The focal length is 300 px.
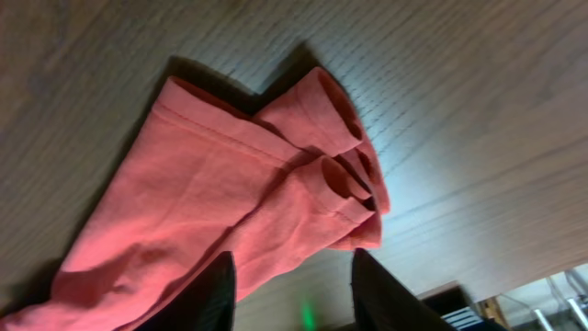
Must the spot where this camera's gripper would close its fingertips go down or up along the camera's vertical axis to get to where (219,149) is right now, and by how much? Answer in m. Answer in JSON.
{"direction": "up", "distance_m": 0.042}

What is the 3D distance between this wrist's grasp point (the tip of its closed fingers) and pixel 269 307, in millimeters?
236

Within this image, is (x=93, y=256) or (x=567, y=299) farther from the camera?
(x=567, y=299)

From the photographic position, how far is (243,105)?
15.1cm

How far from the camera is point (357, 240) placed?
191mm

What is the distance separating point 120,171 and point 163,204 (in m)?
0.028

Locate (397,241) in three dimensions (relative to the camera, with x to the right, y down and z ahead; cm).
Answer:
(8.9, 6.5, 24.9)

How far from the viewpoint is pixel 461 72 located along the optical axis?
152 mm

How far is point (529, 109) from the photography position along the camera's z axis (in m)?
0.172

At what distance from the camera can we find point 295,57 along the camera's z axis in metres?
0.137

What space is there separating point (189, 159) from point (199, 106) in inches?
1.27

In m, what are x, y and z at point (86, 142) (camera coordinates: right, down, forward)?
(-0.107, -0.012, 0.155)

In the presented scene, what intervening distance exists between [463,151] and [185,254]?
191 mm

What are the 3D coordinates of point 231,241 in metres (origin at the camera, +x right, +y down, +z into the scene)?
(-0.037, 0.048, 0.186)

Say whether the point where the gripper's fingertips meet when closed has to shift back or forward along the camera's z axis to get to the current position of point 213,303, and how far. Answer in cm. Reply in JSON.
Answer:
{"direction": "back", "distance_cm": 2.6}

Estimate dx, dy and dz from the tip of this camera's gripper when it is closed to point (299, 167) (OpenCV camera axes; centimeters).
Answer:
(0.5, -3.3, 6.5)

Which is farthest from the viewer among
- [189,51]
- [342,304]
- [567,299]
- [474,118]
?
[567,299]

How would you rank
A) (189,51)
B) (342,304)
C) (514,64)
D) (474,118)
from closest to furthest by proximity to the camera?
(189,51), (514,64), (474,118), (342,304)

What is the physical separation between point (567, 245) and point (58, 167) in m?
0.423

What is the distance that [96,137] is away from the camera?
153 mm

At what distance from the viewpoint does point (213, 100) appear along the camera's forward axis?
0.460 feet

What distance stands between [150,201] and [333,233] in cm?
10.9

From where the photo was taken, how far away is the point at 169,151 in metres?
0.150

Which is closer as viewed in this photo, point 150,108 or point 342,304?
point 150,108

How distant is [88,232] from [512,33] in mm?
255

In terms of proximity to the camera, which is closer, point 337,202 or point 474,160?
point 337,202

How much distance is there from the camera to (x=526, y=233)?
0.265 meters
